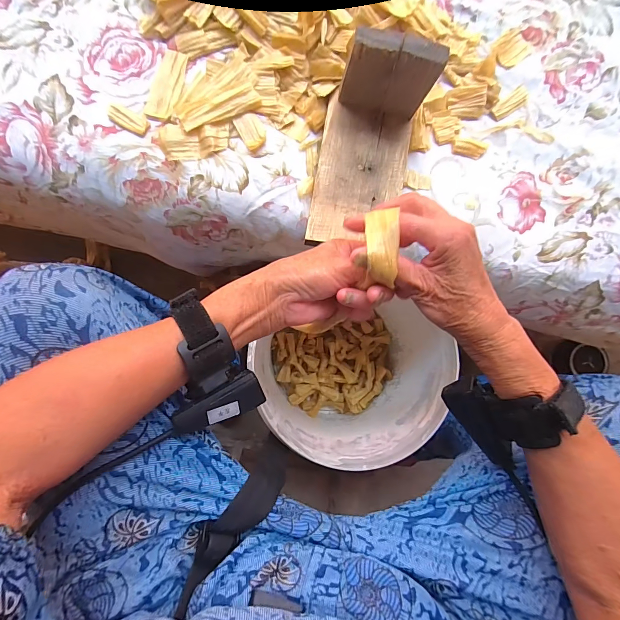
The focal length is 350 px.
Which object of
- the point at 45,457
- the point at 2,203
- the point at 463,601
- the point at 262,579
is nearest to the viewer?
the point at 45,457

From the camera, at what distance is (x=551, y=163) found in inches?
14.20

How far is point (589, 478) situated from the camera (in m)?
0.227

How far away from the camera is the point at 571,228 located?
35.5cm

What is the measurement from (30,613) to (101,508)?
85 mm

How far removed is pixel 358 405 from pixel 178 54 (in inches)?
21.55

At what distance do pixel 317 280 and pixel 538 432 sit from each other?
0.184 meters

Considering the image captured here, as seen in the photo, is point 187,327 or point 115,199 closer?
point 187,327

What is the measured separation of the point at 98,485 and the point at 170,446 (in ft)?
0.171

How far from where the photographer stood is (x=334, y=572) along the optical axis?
25.9 cm

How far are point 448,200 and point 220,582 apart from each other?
384 mm

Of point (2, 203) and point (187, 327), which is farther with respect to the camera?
point (2, 203)

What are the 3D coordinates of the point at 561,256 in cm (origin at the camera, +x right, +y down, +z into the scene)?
(25.5, -5.4, 35.4)

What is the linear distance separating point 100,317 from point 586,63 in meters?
0.526

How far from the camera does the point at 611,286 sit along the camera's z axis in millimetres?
358

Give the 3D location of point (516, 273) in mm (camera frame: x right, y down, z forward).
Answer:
(213, -37, 360)

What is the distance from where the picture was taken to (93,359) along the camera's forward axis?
0.722 feet

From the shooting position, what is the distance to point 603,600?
8.86 inches

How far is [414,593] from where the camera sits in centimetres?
26.1

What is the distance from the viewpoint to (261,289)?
26.0cm

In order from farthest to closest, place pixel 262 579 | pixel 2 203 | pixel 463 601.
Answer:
pixel 2 203, pixel 463 601, pixel 262 579

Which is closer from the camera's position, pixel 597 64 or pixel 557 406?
pixel 557 406

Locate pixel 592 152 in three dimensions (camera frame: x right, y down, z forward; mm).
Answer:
(289, -162, 356)
